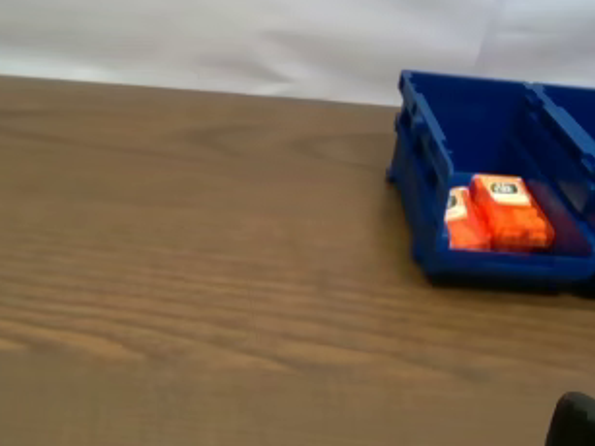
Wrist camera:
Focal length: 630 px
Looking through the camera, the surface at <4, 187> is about 43 cm away.
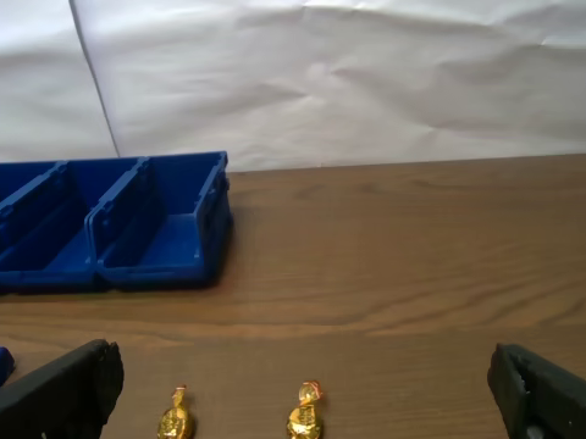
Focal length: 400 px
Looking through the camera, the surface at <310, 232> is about 46 cm away.
